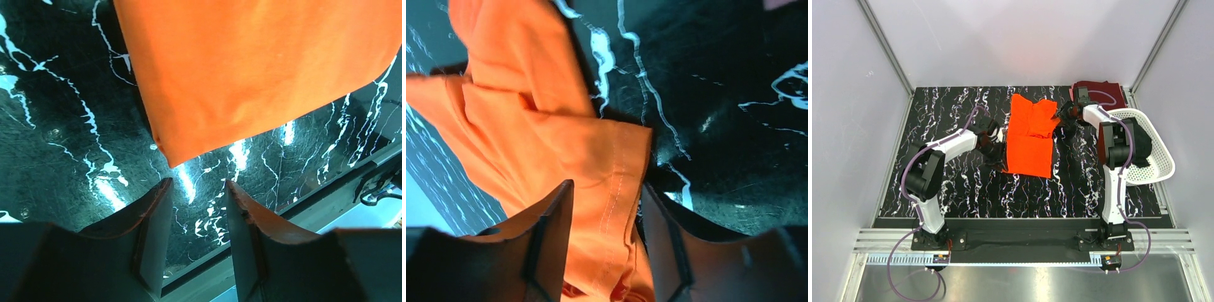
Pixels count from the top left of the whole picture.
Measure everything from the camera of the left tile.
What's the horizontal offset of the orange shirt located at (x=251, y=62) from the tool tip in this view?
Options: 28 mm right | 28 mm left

28 mm right

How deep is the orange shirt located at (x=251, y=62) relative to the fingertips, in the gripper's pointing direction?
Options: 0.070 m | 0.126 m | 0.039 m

0.039 m

